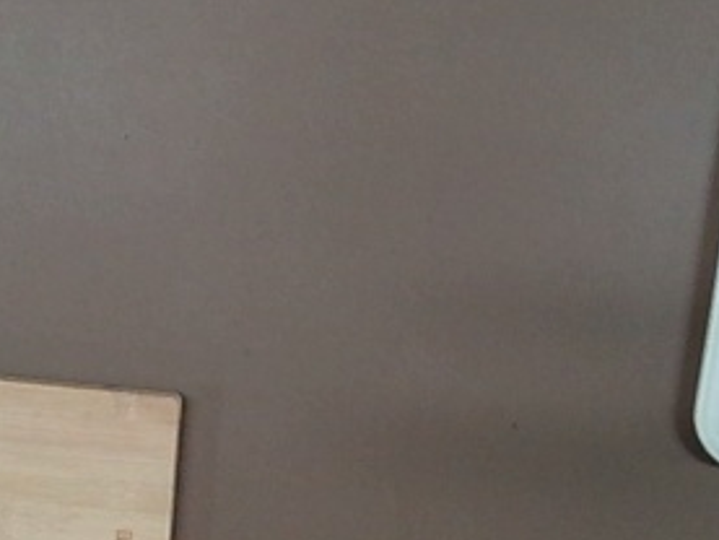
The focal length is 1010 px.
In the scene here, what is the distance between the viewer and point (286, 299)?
0.599 m

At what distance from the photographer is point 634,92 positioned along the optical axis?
60.0 centimetres

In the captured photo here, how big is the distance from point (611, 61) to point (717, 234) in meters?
0.120

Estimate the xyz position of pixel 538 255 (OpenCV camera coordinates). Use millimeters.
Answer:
(105, -8, 606)

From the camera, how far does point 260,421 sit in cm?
60.4

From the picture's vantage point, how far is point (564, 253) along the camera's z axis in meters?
0.606

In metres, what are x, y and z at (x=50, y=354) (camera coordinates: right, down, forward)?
(-0.186, 0.051, 0.593)

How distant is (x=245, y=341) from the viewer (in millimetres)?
600

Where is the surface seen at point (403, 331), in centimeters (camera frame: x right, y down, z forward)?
(2.5, 3.6, 60.5)

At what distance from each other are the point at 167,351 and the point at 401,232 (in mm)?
156

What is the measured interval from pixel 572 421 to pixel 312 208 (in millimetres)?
202

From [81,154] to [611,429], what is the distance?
0.356 meters

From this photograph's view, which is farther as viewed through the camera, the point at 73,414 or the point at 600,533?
the point at 600,533

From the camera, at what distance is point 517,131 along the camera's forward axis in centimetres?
59.8

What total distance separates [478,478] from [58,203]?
0.302 metres

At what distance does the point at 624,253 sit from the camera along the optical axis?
0.608 m

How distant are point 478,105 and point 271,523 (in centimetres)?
27.9

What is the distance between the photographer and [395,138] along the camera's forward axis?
1.951 feet

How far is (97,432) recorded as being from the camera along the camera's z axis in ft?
1.925
